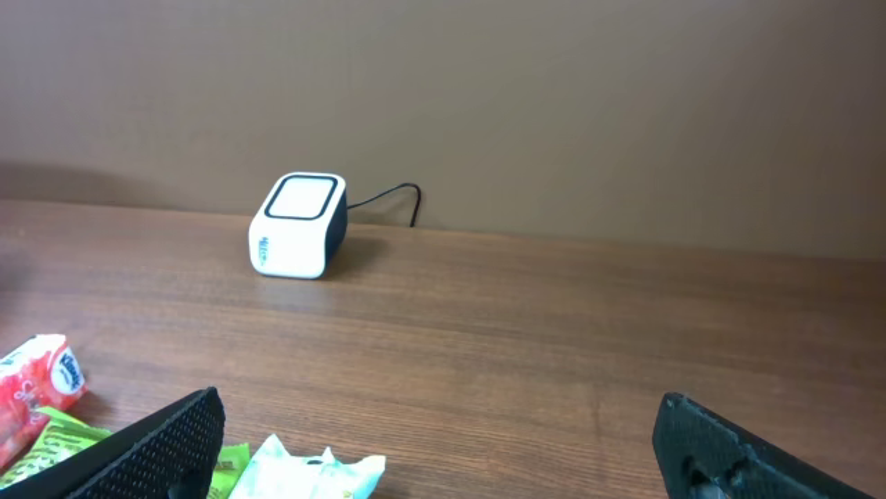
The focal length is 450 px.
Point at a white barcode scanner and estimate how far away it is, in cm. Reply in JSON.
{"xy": [299, 222], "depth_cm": 49.1}
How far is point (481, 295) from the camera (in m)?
0.47
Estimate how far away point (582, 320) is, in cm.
43.4
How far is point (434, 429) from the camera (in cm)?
31.8
